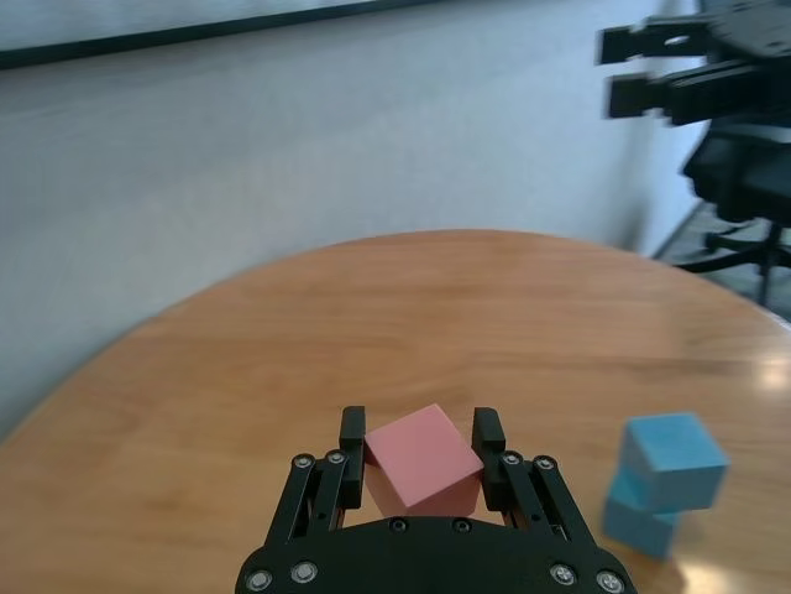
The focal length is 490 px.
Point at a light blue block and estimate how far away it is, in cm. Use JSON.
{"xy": [676, 464], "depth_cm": 19.8}
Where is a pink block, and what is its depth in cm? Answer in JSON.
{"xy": [424, 469], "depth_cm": 15.4}
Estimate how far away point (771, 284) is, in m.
1.658
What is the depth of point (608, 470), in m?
0.271
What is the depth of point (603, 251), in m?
0.484
